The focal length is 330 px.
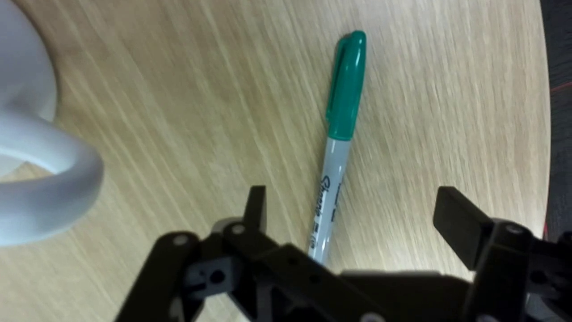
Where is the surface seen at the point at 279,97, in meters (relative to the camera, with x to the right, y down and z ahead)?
(-0.005, -0.032, 0.166)

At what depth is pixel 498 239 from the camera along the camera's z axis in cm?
11.0

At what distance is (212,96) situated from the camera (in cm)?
16.2

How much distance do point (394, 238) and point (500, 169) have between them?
73mm

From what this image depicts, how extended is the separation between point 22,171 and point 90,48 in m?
0.072

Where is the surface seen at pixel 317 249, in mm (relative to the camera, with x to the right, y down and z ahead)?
(17, 51, 190)

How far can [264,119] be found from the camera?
0.553 feet

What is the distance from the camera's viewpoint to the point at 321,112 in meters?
0.170

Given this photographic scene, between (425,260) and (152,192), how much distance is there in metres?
0.169

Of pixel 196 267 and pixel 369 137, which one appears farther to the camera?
pixel 369 137

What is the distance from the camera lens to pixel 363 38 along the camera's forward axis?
151 mm

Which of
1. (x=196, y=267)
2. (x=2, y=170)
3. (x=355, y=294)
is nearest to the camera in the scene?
(x=355, y=294)

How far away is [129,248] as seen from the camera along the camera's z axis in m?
0.184

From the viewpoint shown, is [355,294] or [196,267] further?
[196,267]

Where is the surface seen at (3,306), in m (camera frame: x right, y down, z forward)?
(-0.163, 0.083, 0.188)

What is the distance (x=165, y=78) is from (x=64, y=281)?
13.0 centimetres

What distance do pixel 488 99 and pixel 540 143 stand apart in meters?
0.045

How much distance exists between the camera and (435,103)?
17.4 cm

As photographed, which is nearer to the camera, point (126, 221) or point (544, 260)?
point (544, 260)

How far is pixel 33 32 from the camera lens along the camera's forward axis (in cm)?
14.1

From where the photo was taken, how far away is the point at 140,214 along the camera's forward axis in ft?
0.584

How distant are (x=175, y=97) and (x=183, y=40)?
2.7 centimetres

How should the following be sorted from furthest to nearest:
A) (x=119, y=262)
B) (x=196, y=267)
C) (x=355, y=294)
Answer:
1. (x=119, y=262)
2. (x=196, y=267)
3. (x=355, y=294)
